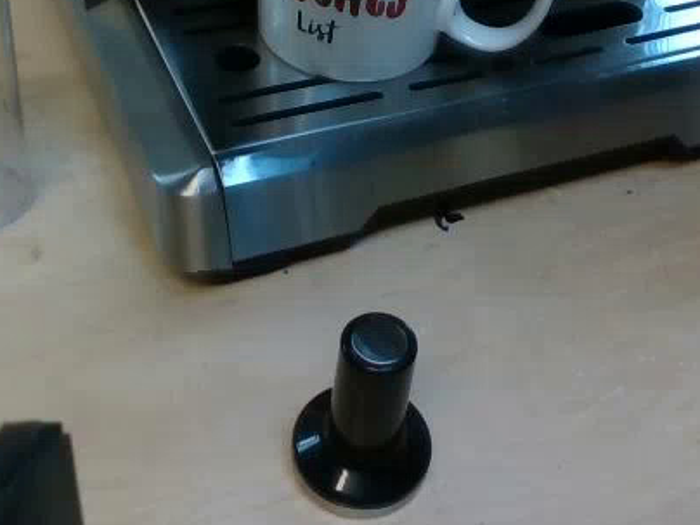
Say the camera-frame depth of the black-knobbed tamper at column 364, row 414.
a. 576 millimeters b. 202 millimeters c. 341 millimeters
c

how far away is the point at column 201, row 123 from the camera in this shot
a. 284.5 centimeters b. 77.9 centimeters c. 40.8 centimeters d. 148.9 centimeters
c

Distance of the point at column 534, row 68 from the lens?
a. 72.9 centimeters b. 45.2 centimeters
b

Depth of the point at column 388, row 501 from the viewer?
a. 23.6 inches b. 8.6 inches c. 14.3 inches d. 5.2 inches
c

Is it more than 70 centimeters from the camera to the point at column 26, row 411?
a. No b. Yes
a

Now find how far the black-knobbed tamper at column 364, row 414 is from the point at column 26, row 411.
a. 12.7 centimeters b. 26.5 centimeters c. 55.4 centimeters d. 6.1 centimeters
a

